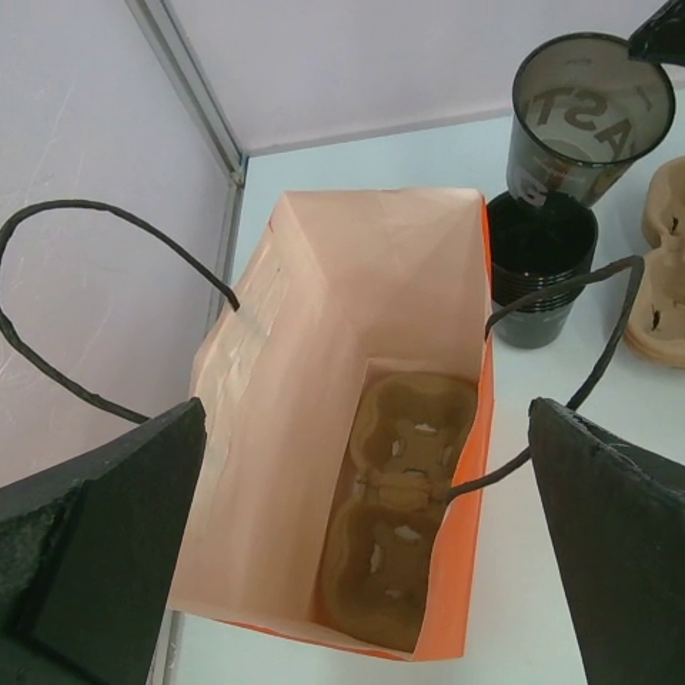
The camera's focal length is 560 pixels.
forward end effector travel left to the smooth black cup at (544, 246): 255 mm
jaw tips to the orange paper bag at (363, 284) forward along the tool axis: 183 mm
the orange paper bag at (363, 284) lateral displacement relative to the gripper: 2 mm to the left
